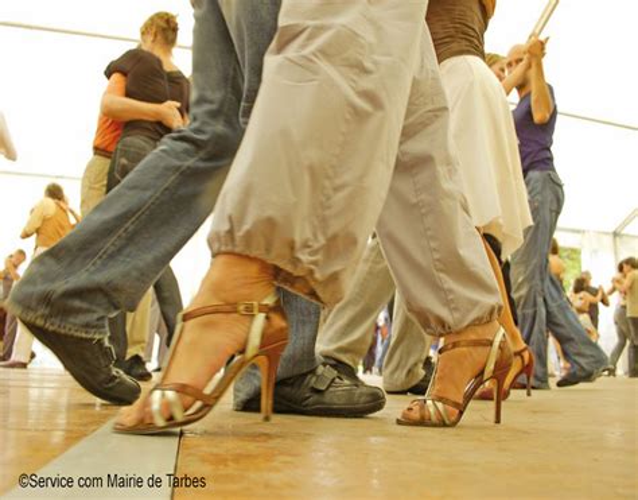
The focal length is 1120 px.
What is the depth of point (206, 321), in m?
2.729
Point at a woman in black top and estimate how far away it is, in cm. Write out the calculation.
Position in the image: (140, 142)
Opposite edges: (140, 379), (154, 15)
Apparent size = √((154 − 140)² + (379 − 15)²) = 364 px
Real size ≈ 158.4 cm
Distance = focal length × real size ÷ apparent size = 1120 × 158.4 ÷ 364 = 487.4 cm
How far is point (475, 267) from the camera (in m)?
3.192
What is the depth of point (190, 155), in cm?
328.7
